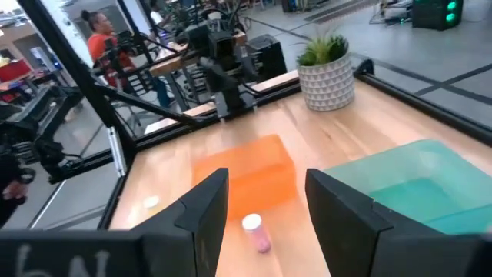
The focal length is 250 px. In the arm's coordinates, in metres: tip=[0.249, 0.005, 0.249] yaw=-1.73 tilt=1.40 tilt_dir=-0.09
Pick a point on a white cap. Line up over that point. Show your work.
White cap: at (251, 220)
Where the gripper would land: below the image
Gap right in the image ~ -0.073 m
Gap up in the image ~ 0.163 m
Image right, in the arm's axes = (cos(yaw), sin(yaw)) = (cos(-1.73), sin(-1.73)) = (-0.159, -0.987)
Image up, in the arm's axes = (-sin(yaw), cos(yaw)) = (0.987, -0.159)
Move = gap right * image right + gap up * image up = -0.073 * (-0.159, -0.987) + 0.163 * (0.987, -0.159) = (0.172, 0.046) m
New position = tip + move = (0.249, 0.005) + (0.172, 0.046) = (0.421, 0.051) m
Distance to move = sqrt(0.172**2 + 0.046**2) = 0.178 m
Already lined up (within 0.02 m)? 0.178 >= 0.02, so no
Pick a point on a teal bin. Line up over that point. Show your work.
Teal bin: at (416, 177)
Where the gripper would land: below the image
Gap right in the image ~ 0.188 m
Gap up in the image ~ 0.230 m
Image right, in the arm's axes = (cos(yaw), sin(yaw)) = (cos(-1.73), sin(-1.73)) = (-0.159, -0.987)
Image up, in the arm's axes = (-sin(yaw), cos(yaw)) = (0.987, -0.159)
Move = gap right * image right + gap up * image up = 0.188 * (-0.159, -0.987) + 0.230 * (0.987, -0.159) = (0.197, -0.222) m
New position = tip + move = (0.249, 0.005) + (0.197, -0.222) = (0.446, -0.217) m
Distance to move = sqrt(0.197**2 + (-0.222)**2) = 0.297 m
Already lined up (within 0.02 m)? 0.297 >= 0.02, so no
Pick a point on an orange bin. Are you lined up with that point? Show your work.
Orange bin: at (258, 162)
Where the gripper would land: below the image
Gap right in the image ~ -0.067 m
Gap up in the image ~ 0.345 m
Image right, in the arm's axes = (cos(yaw), sin(yaw)) = (cos(-1.73), sin(-1.73)) = (-0.159, -0.987)
Image up, in the arm's axes = (-sin(yaw), cos(yaw)) = (0.987, -0.159)
Move = gap right * image right + gap up * image up = -0.067 * (-0.159, -0.987) + 0.345 * (0.987, -0.159) = (0.351, 0.011) m
New position = tip + move = (0.249, 0.005) + (0.351, 0.011) = (0.600, 0.016) m
Distance to move = sqrt(0.351**2 + 0.011**2) = 0.351 m
Lined up (within 0.02 m)? 0.351 >= 0.02, so no
